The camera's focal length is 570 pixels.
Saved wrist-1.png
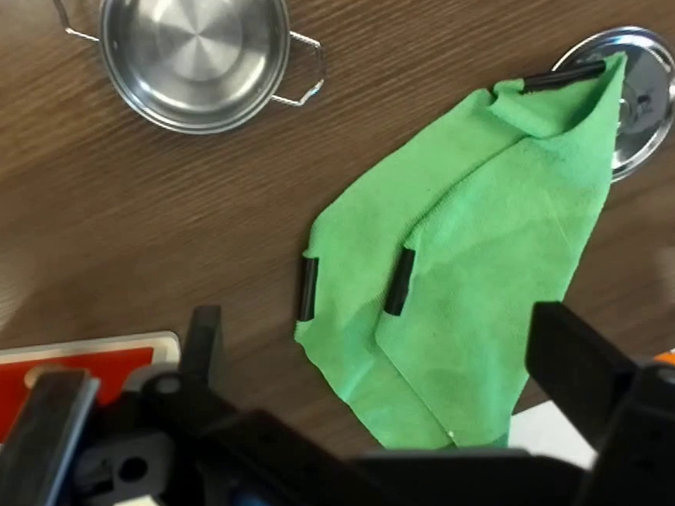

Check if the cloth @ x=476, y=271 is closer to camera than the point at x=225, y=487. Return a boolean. false
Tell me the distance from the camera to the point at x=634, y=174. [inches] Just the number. 16.1
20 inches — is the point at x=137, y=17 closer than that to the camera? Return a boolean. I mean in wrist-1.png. true
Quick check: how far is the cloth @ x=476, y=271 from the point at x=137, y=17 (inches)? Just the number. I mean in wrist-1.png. 10.9
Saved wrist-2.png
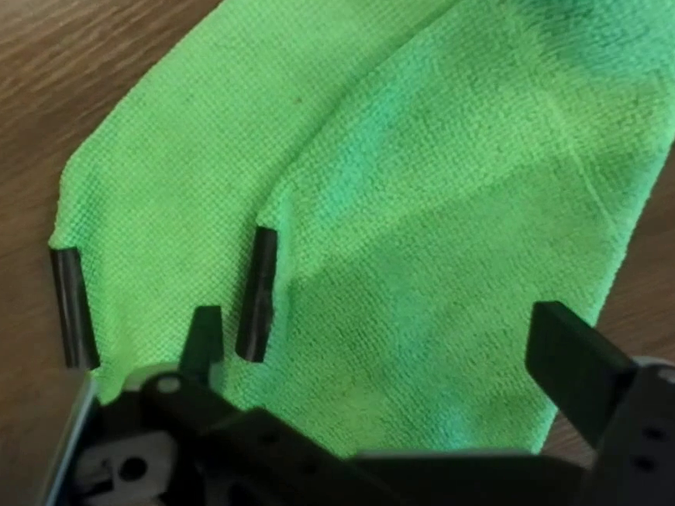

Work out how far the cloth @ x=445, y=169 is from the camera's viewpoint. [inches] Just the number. 7.8
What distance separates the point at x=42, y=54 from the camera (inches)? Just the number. 6.7
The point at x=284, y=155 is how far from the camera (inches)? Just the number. 7.4
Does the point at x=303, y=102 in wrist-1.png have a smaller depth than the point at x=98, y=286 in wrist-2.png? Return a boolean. false
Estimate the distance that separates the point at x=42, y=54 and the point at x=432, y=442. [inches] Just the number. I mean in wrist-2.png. 7.8
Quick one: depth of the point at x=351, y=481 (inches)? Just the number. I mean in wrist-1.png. 3.1
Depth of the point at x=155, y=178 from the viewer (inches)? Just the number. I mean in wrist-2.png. 7.4
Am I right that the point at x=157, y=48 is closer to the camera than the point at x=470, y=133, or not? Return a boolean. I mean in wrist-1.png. true
